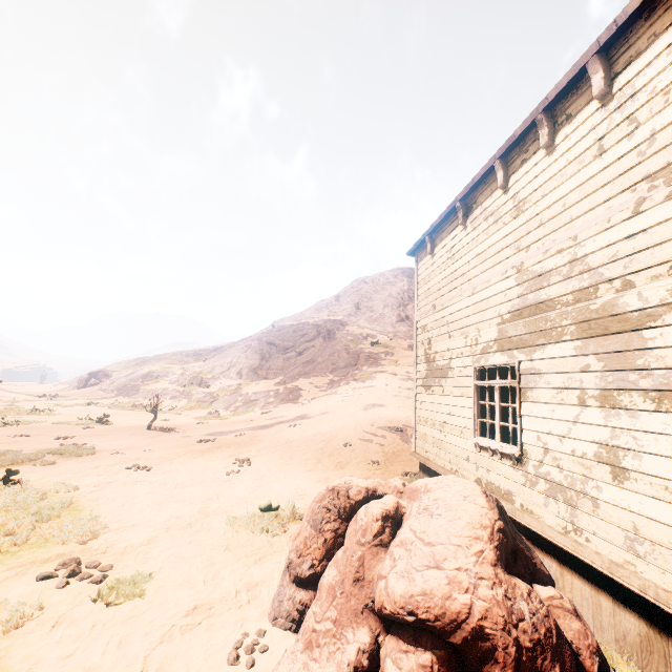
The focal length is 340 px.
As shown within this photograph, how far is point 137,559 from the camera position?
5.28 metres

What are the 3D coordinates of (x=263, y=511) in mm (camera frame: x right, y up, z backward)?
(-1613, -3887, -7426)

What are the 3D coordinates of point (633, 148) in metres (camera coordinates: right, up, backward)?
(3.39, 2.13, -3.82)

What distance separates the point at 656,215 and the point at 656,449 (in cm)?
242

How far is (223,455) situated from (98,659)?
909 centimetres

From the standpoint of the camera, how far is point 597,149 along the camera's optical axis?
4.29 meters

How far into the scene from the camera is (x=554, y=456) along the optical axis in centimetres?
466

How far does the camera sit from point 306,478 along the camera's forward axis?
10234mm

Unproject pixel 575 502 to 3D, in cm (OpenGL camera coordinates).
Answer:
(305, -211, -427)

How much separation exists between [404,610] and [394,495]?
1627mm

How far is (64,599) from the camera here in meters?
4.23

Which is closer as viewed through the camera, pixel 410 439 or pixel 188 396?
pixel 410 439

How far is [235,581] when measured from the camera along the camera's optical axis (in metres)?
4.77

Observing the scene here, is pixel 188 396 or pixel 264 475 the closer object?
pixel 264 475

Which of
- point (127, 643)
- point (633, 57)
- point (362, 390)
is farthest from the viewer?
point (362, 390)

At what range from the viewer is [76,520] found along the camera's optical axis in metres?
6.52

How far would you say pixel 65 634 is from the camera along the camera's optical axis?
3.65 m

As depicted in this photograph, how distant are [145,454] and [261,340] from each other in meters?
28.8

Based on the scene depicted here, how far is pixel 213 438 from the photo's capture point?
594 inches

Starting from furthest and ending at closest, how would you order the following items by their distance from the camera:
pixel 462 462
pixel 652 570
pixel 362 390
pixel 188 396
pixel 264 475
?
pixel 188 396 > pixel 362 390 > pixel 264 475 > pixel 462 462 > pixel 652 570

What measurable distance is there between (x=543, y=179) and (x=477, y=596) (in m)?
5.61

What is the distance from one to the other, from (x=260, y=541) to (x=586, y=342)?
6049 millimetres

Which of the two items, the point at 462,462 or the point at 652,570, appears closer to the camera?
the point at 652,570
